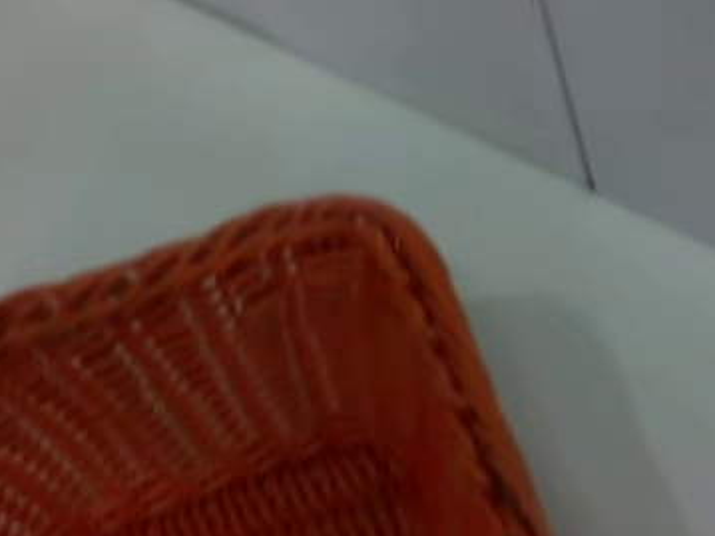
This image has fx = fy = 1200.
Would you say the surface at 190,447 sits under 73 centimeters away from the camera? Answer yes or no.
Yes.
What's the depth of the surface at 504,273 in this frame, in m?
Roughly 0.502 meters.
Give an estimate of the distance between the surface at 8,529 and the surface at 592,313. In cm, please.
About 24.5 centimeters.
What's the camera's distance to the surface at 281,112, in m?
Maybe 0.600 meters.
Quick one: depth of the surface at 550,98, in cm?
That's 47.2 centimeters.
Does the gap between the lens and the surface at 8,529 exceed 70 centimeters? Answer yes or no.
No.
